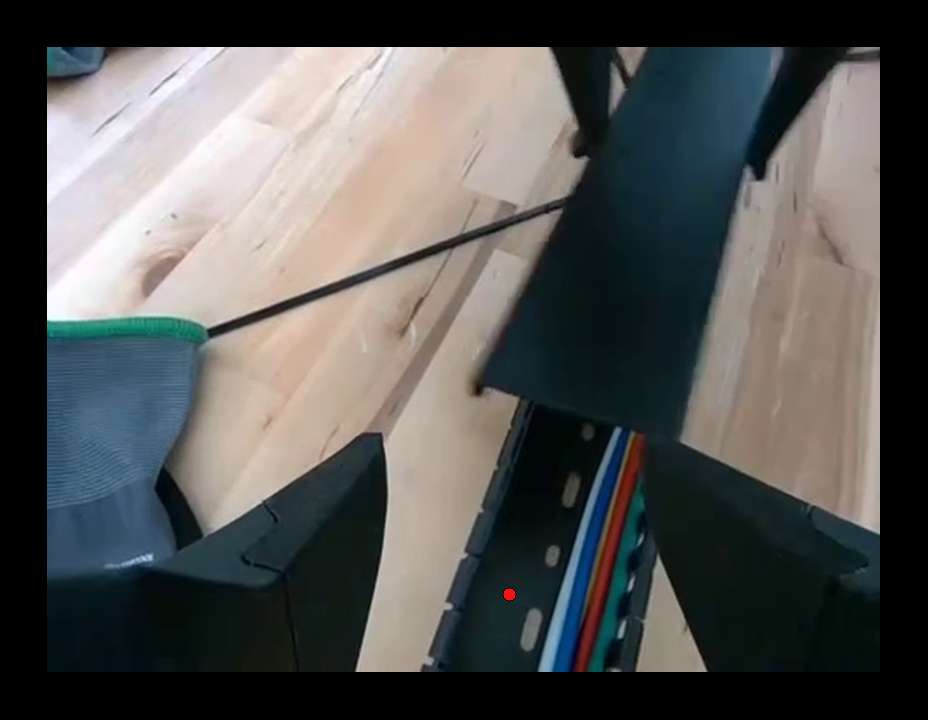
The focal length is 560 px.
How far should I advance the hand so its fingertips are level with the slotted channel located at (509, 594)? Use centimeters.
About 5.6 centimetres, forward only.
